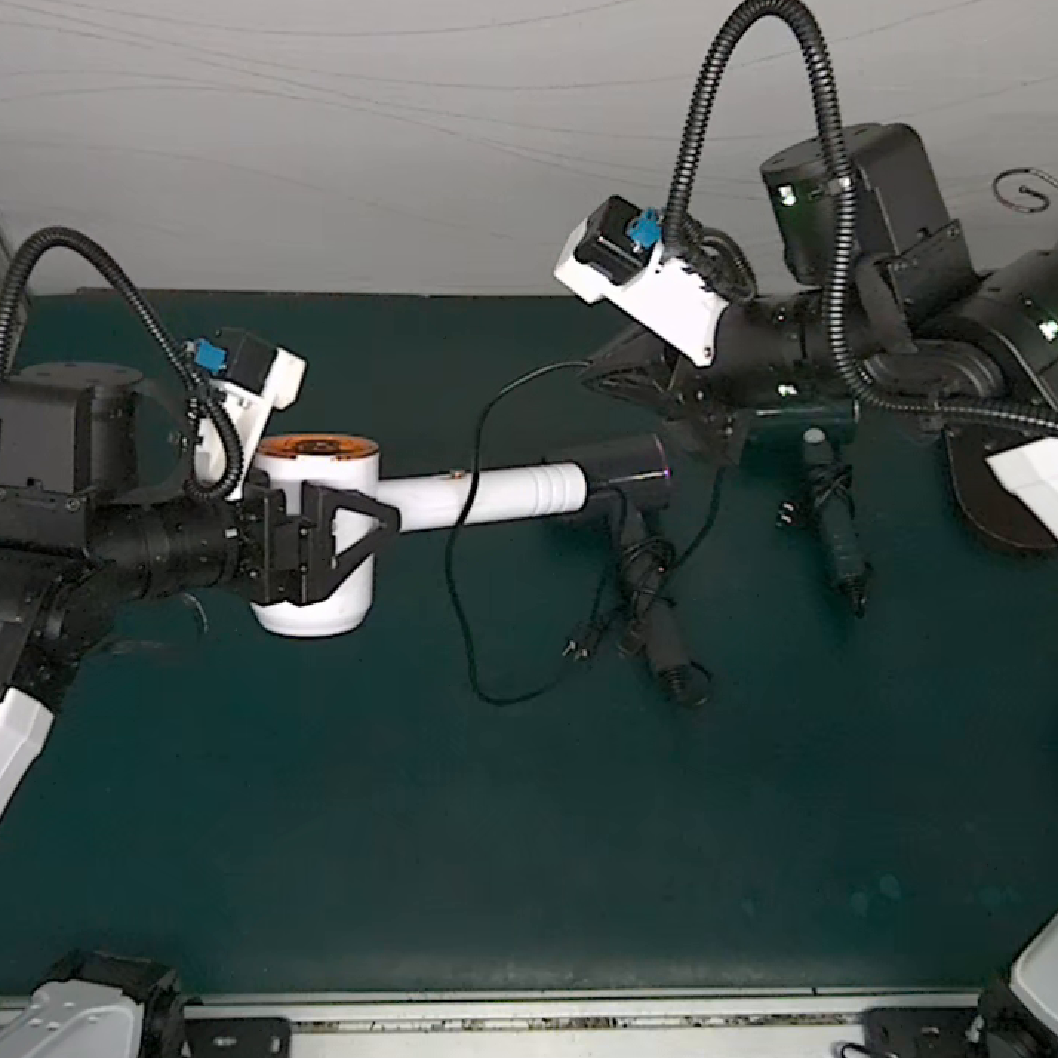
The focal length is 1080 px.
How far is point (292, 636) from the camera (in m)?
0.650
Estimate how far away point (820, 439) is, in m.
1.066
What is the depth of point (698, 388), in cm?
55.9
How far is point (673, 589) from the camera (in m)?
0.989
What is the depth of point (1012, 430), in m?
0.438
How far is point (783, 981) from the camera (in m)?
0.795
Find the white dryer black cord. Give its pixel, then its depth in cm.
(331, 820), 85.1 cm
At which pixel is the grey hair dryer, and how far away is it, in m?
(645, 553), 0.978 m
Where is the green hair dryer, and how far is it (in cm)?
(854, 556), 99.2 cm
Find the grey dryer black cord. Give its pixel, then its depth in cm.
(574, 646), 95.5 cm
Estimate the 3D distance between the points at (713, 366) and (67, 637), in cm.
33.3
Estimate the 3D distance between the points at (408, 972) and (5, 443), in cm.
52.0
